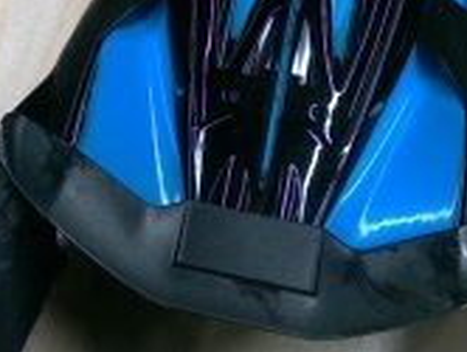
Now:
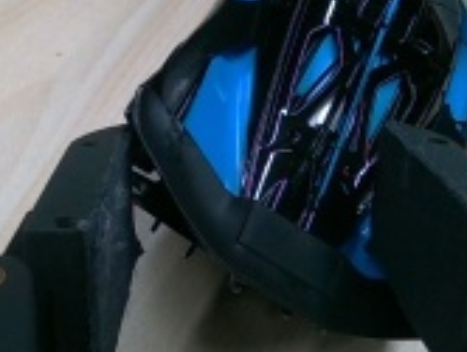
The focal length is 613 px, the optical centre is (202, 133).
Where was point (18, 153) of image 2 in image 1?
out of view
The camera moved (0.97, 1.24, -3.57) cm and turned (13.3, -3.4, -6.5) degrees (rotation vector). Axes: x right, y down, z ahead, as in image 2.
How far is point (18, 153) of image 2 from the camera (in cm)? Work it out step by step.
In image 1: out of view, so can't triangulate
Depth ≈ 15.5 cm
